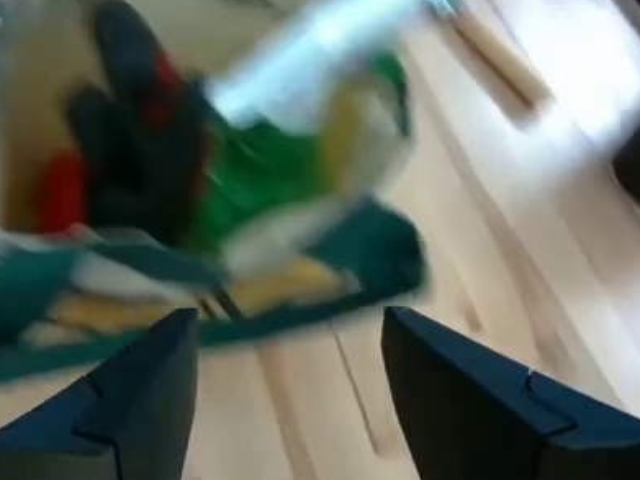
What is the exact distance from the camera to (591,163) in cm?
39.8

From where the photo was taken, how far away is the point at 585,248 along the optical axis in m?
0.363

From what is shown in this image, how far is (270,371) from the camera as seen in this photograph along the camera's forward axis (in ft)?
0.918

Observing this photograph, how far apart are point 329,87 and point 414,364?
12.2cm

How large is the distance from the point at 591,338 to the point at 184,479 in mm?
245

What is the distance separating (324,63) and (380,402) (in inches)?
7.21

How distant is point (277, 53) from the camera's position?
17.1cm

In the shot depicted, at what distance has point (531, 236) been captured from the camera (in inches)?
14.07

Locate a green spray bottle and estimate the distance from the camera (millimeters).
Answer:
(293, 108), 187 millimeters

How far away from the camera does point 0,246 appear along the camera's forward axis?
5.57 inches

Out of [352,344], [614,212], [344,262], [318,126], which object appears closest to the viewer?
[344,262]

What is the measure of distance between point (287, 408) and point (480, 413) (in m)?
0.211

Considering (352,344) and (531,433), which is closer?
(531,433)

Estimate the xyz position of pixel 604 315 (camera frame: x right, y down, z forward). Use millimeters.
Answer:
(169, 45, 343)

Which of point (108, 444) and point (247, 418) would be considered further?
point (247, 418)

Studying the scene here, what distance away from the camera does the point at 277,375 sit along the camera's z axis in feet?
0.918

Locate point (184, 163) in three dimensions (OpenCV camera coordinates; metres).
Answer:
(-0.050, -0.028, 0.193)

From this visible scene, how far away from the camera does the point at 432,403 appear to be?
8.8 centimetres
